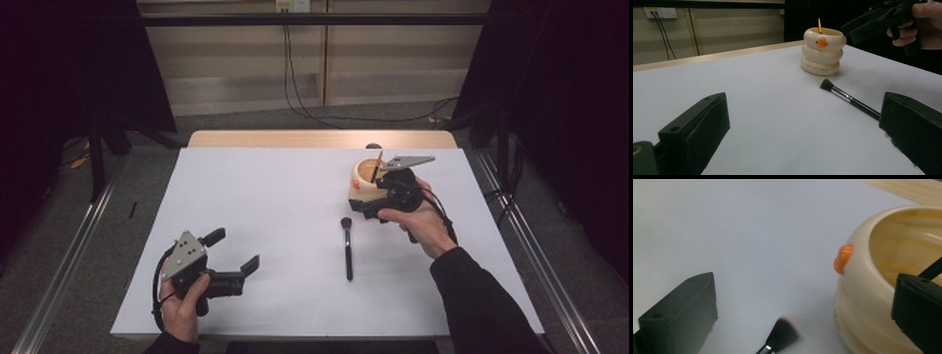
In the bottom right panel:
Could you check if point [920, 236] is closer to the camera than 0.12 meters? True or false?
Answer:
False.
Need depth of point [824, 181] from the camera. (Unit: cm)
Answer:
It's roughly 33.8 centimeters from the lens.
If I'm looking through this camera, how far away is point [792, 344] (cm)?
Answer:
19.2 centimeters or so.
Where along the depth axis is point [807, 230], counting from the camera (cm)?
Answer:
Close to 27.6 centimeters.
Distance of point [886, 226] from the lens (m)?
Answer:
Around 0.152 meters.
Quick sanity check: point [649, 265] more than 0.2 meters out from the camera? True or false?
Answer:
True.
